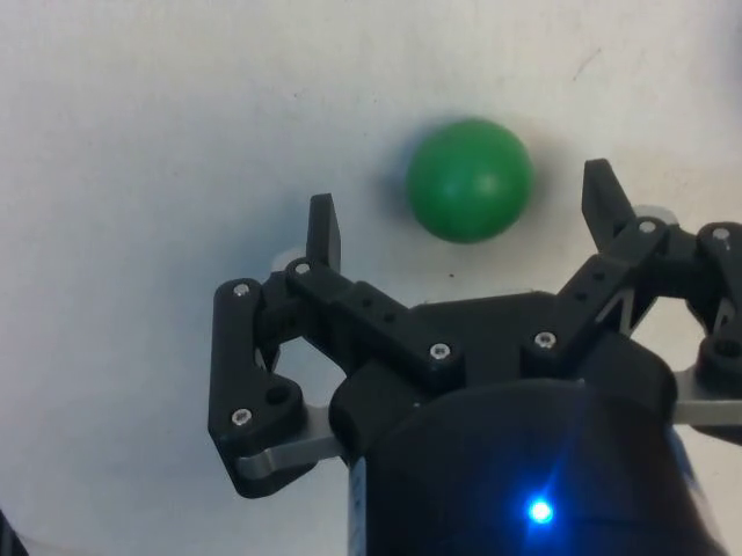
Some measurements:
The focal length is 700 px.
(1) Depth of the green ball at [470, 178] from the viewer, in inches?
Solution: 9.1in
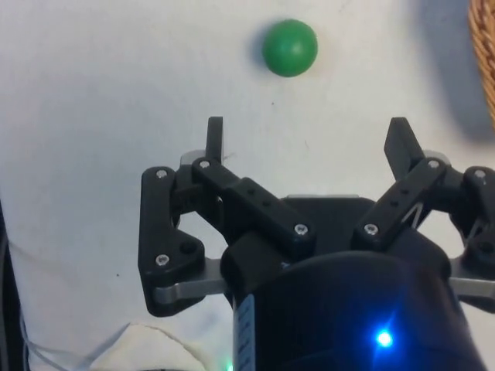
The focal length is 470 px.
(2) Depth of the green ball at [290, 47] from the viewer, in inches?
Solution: 14.2in
